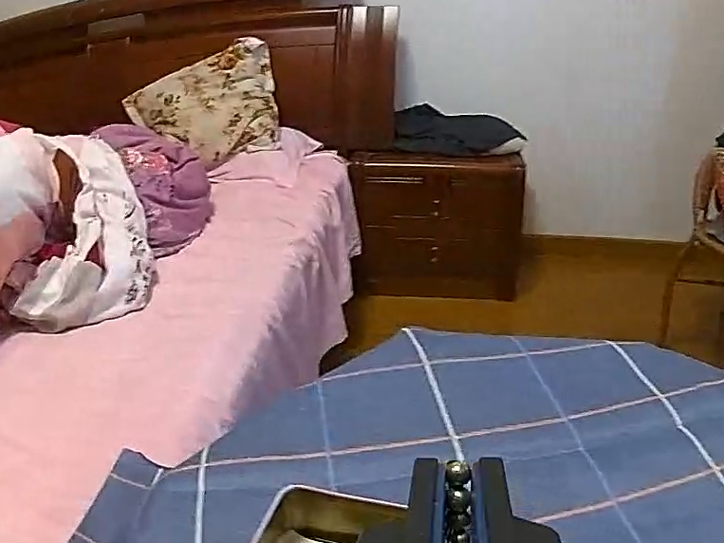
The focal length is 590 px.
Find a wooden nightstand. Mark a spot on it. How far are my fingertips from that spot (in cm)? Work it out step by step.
Where the fingertips would meet: at (449, 478), depth ≈ 13.1 cm
Wooden nightstand: at (442, 225), depth ≈ 178.3 cm
Forward = object depth − fingertip depth = 178.3 − 13.1 = 165.2 cm
Right of the fingertips ≈ -2.5 cm
Down from the fingertips ≈ -34.4 cm
Distance = √(forward² + right² + down²) = √(165.2² + (-2.5)² + (-34.4)²) = 168.8 cm
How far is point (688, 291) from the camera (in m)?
2.004
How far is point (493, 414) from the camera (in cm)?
45.1
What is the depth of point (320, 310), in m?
1.226
